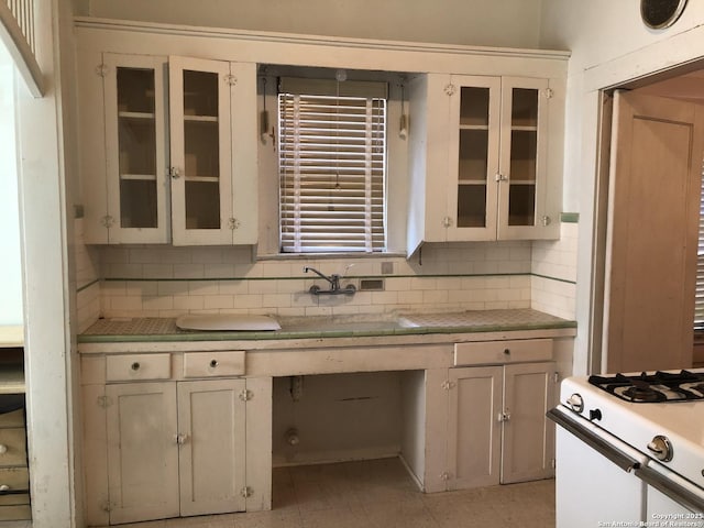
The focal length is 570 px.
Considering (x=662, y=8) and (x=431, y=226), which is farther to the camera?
(x=431, y=226)

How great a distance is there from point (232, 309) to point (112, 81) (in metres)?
1.34

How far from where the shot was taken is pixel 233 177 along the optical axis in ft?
9.59

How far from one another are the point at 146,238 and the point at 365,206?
1280 millimetres

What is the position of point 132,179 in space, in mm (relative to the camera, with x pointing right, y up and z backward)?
(-1109, 425, -2875)

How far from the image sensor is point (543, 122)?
10.7 ft

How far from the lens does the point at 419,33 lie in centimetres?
341

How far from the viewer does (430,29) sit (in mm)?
3432

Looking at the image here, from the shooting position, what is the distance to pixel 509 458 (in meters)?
3.13

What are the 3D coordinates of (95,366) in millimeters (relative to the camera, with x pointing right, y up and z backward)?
(-1206, -483, -2672)

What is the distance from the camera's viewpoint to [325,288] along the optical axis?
133 inches

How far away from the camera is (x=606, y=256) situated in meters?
3.02

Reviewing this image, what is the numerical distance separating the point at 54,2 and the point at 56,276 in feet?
3.86

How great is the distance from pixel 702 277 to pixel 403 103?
2695mm

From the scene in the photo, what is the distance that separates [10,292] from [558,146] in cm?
310

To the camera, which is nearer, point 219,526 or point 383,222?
point 219,526

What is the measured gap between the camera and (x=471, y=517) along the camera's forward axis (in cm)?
285

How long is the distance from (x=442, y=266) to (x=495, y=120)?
0.92m

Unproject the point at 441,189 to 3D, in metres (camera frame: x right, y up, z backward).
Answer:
(0.50, 0.41, -3.17)

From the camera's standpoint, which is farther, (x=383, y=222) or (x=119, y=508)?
(x=383, y=222)

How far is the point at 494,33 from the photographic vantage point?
3518mm
